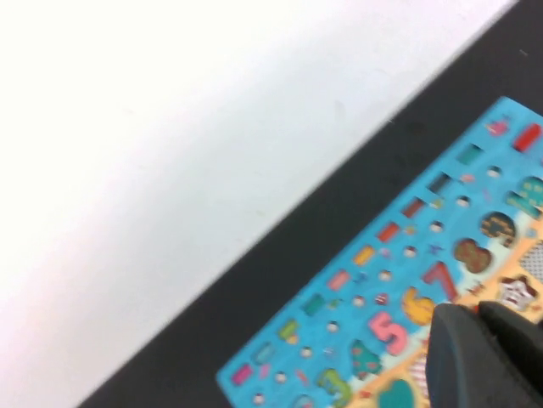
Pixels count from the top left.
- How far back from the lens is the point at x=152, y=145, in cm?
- 50.2 centimeters
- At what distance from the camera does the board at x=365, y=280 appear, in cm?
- 55.5 centimeters
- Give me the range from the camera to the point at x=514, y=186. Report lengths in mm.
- 526 millimeters
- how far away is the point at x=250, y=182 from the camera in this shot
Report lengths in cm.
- 58.0 centimeters
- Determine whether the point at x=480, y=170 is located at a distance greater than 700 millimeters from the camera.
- no
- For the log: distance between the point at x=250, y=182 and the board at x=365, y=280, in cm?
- 16.6 centimeters
